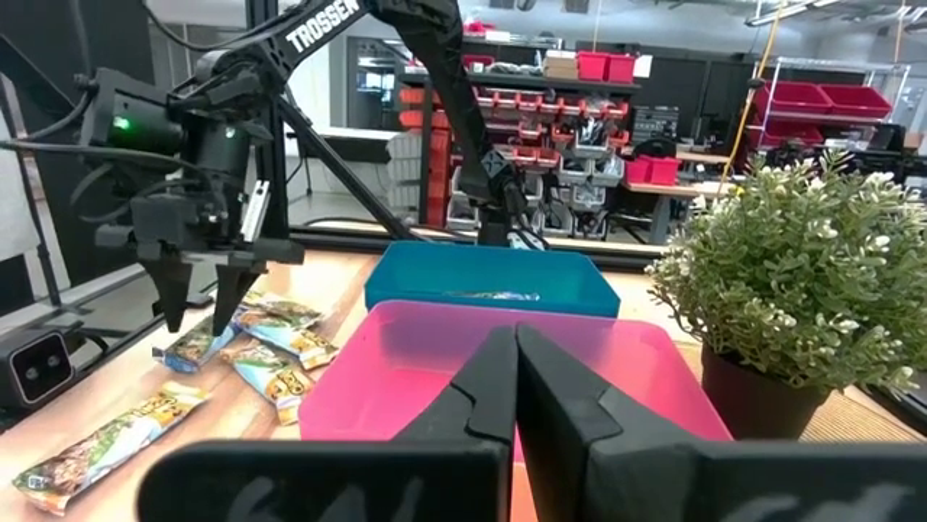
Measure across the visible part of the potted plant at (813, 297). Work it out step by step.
Real span ≈ 14.1 cm
Opposite edges: (749, 178), (861, 384)
Span in the image = √((861 - 749)² + (384 - 178)²) = 234 px
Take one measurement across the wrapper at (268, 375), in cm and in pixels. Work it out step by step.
Real span ≈ 3.8 cm
Opposite edges: (255, 388), (286, 361)
Span in the image = √((286 - 255)² + (388 - 361)²) = 41 px
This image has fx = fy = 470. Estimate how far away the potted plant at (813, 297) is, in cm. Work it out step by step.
Depth = focal length · real span / span in the image = 470 · 14.1 / 234 = 28.3 cm
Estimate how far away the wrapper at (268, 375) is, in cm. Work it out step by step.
Depth = focal length · real span / span in the image = 470 · 3.8 / 41 = 43.6 cm
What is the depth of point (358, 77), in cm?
424.1
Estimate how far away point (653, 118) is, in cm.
358.0
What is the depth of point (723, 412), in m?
0.353
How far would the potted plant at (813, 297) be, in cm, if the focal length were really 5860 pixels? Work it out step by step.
Depth = focal length · real span / span in the image = 5860 · 14.1 / 234 = 353.1 cm
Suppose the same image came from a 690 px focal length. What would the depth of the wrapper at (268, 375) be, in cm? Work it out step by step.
Depth = focal length · real span / span in the image = 690 · 3.8 / 41 = 64.0 cm
